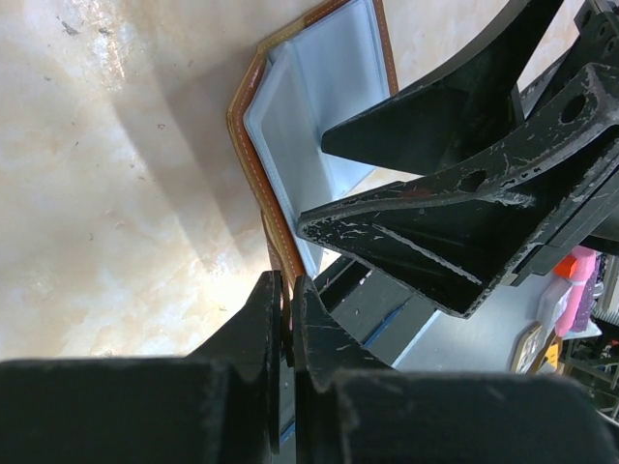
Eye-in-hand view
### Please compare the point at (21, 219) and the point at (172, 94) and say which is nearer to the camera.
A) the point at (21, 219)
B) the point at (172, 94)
A) the point at (21, 219)

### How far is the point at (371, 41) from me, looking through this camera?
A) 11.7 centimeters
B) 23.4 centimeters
B) 23.4 centimeters

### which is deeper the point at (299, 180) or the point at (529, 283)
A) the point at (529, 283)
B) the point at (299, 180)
A) the point at (529, 283)

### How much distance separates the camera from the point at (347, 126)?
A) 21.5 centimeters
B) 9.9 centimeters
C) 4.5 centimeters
A) 21.5 centimeters

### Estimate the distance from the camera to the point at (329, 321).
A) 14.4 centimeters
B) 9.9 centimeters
B) 9.9 centimeters

